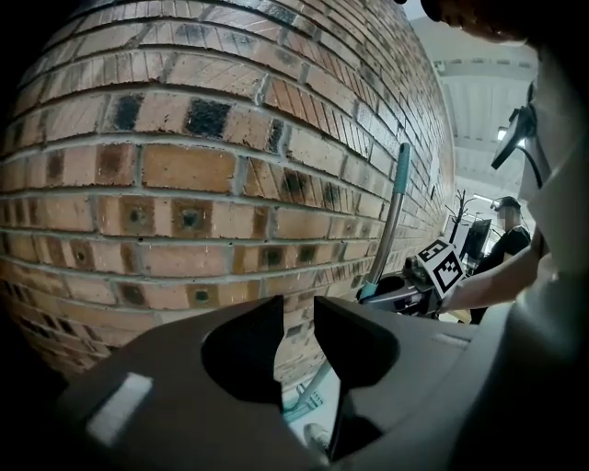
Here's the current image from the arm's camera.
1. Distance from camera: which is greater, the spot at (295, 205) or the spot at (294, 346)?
spot at (294, 346)
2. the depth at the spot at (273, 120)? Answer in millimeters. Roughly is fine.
153
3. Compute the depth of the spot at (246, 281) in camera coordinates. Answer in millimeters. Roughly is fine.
213
